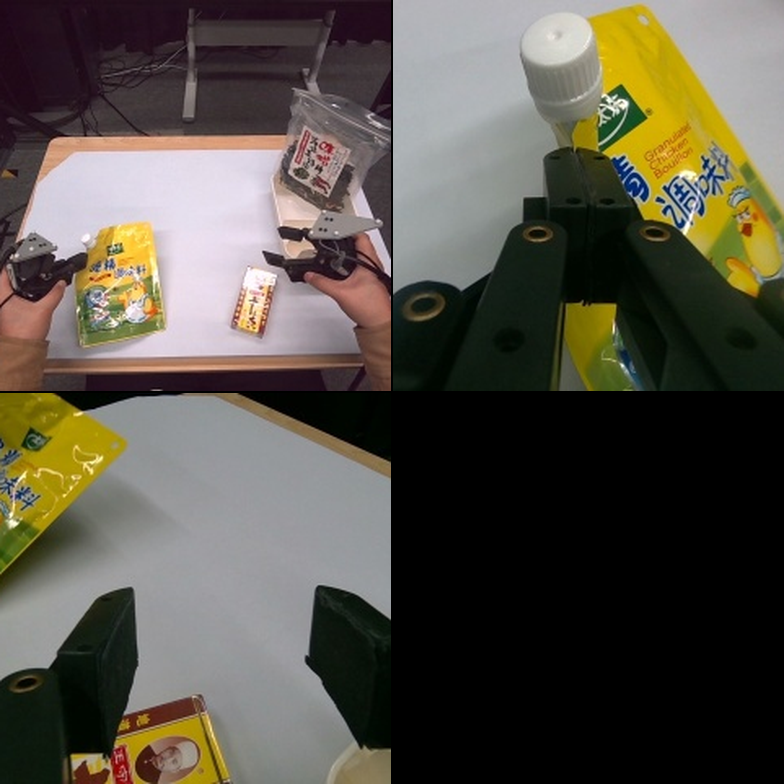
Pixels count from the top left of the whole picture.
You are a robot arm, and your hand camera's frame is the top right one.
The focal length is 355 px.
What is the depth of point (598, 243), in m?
0.087
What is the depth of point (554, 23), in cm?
11.2
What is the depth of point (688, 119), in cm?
16.3
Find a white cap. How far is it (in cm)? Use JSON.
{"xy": [561, 67], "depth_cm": 10.5}
